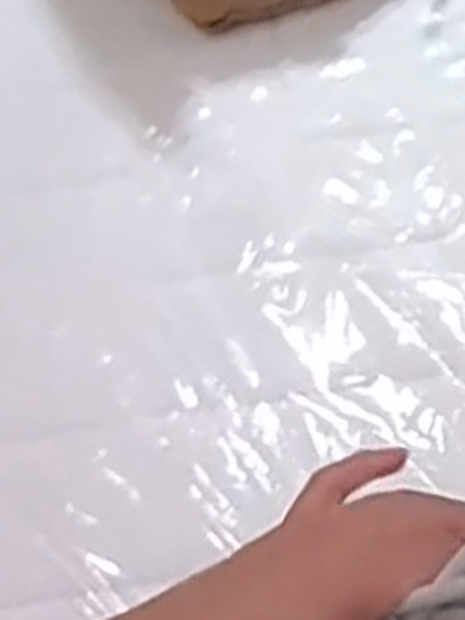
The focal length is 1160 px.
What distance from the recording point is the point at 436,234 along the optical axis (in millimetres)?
795

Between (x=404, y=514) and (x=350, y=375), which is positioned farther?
(x=350, y=375)

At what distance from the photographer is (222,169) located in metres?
0.86

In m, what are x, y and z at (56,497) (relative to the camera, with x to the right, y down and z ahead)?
(-0.104, 0.111, 0.727)

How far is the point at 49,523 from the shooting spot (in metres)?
0.72

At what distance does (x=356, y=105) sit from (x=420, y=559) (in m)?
0.50

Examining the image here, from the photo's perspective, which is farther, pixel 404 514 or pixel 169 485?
pixel 169 485

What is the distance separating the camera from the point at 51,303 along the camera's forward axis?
31.64 inches

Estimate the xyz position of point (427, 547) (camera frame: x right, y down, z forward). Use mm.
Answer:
(74, 90, 446)

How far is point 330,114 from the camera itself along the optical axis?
34.54 inches

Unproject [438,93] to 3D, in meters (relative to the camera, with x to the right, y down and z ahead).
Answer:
(0.158, -0.167, 0.880)

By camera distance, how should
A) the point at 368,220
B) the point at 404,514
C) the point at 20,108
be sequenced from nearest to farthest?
the point at 404,514 → the point at 368,220 → the point at 20,108

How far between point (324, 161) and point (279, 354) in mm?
169

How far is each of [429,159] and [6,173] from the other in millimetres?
314

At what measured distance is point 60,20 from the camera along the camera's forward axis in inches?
38.62

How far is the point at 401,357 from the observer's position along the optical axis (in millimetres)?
741

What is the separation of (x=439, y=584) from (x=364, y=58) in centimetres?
56.7

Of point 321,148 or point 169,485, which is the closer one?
point 169,485

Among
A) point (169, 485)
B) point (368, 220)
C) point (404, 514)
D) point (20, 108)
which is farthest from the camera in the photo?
point (20, 108)

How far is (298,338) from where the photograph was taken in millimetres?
759

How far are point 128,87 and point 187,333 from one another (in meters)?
0.25

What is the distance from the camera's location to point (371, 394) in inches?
28.75

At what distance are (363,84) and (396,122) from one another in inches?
2.06
